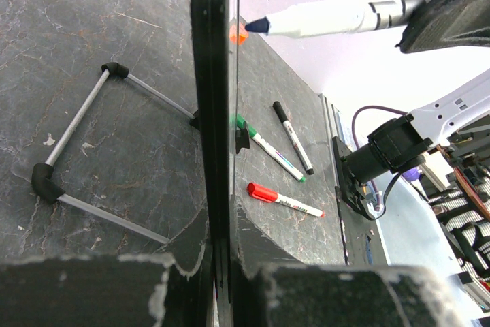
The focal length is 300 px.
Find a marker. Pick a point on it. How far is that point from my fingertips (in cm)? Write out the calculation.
Where the fingertips would meet: pixel (222, 201), depth ≈ 14.9 cm
Marker: pixel (276, 105), depth ≈ 50.4 cm
Ahead = object depth − fingertip depth = 50.4 − 14.9 = 35.5 cm
Right of the fingertips ≈ 8.7 cm
Down from the fingertips ≈ -12.0 cm
Total distance = √(ahead² + right² + down²) = √(35.5² + 8.7² + (-12.0)²) = 38.5 cm
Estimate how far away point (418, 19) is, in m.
0.088
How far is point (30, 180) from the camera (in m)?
0.177
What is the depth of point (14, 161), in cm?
17.7
